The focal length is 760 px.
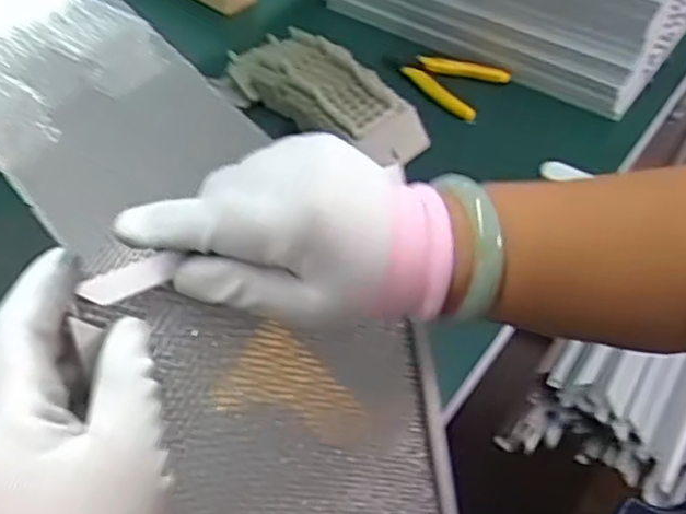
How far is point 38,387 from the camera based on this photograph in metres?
0.246

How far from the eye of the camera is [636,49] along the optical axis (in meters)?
0.669

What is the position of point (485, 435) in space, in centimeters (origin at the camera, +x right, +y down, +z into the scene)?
(15.5, 19.5, 83.5)

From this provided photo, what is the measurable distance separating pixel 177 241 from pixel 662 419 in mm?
514

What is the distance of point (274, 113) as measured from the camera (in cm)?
70.3

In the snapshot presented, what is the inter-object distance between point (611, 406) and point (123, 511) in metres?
0.510

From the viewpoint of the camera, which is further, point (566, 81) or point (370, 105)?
point (566, 81)

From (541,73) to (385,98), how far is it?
0.168 meters

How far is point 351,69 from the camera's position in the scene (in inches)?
26.68

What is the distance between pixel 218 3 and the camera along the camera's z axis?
844 mm

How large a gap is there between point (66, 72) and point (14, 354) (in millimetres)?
505

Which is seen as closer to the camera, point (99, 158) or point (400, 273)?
point (400, 273)

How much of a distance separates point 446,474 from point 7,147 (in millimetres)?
462

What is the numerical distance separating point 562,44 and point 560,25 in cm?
1.7

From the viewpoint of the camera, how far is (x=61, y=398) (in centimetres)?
25.2

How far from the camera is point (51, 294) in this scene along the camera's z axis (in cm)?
26.5

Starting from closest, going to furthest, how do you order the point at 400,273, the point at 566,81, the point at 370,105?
1. the point at 400,273
2. the point at 370,105
3. the point at 566,81

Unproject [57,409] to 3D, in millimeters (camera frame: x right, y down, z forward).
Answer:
(-94, 50, 248)

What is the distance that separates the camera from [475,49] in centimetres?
74.5

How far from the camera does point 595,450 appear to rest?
0.684 m

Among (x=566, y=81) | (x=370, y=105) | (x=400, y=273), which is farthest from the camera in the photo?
(x=566, y=81)

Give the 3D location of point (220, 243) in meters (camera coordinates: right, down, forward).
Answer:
(-0.050, -0.006, 0.308)
